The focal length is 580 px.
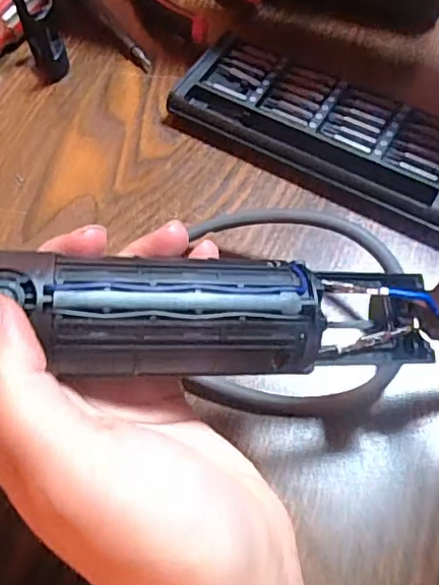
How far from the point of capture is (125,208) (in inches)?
11.21

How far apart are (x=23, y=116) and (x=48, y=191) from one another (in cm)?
5.6

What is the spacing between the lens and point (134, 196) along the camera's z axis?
28.9 cm

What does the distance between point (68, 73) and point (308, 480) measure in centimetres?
25.3

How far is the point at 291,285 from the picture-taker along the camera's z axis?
16.8cm

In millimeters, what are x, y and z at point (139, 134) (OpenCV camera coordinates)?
(-44, -86, 309)

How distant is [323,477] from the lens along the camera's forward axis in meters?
0.228

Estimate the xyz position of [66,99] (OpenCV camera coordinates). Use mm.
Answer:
(-86, -110, 319)

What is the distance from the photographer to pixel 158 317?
0.156m

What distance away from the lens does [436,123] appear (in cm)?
29.3

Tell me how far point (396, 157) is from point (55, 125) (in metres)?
0.179

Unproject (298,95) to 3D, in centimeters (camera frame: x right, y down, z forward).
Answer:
(4.1, -10.5, 30.3)

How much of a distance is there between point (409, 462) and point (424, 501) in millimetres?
14

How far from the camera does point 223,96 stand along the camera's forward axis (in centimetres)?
30.2

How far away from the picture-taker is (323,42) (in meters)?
0.338

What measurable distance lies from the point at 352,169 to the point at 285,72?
70 mm

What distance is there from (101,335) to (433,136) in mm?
212

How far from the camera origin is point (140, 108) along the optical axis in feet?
1.038
